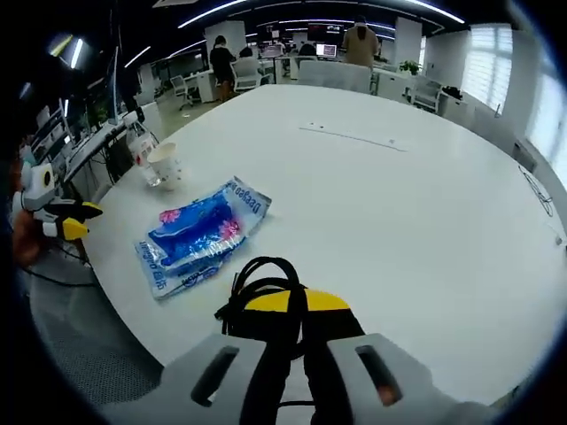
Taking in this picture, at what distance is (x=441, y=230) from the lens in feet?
0.779

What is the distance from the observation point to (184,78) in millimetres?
3051

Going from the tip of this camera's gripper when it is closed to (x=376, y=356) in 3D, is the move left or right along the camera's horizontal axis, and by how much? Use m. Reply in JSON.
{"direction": "right", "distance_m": 0.018}

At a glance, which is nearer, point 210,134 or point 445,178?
point 445,178

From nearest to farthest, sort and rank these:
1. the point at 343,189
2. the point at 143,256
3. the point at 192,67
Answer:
the point at 143,256, the point at 343,189, the point at 192,67

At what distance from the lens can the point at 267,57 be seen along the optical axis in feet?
8.721

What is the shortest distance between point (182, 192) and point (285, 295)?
12.52 inches

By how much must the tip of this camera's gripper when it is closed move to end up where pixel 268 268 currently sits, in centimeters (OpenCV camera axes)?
(-3.9, 2.0, 9.1)

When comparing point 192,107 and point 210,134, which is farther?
point 192,107

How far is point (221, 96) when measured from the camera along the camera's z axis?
3023 millimetres

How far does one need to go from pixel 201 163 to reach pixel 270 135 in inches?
7.29

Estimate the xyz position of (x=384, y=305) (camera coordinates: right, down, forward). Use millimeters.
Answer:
(107, 115, 176)

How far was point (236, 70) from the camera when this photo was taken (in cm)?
231.5

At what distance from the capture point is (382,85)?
232.2cm

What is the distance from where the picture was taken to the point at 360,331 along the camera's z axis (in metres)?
0.061

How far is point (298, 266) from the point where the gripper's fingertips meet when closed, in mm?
94

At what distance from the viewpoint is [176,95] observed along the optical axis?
333.9 centimetres

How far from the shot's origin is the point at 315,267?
218 mm

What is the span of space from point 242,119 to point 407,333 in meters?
0.664

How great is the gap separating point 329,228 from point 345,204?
56mm

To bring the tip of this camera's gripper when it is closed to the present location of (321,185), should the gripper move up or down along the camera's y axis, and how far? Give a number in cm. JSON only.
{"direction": "up", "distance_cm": 9.2}

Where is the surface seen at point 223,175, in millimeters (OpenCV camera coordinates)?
(-133, -61, 347)

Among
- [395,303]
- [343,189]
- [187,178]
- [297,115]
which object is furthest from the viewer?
[297,115]

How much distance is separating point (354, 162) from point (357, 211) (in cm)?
13.4

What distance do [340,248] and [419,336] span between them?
0.161 m

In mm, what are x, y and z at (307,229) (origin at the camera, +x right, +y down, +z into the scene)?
(23, 31, 256)
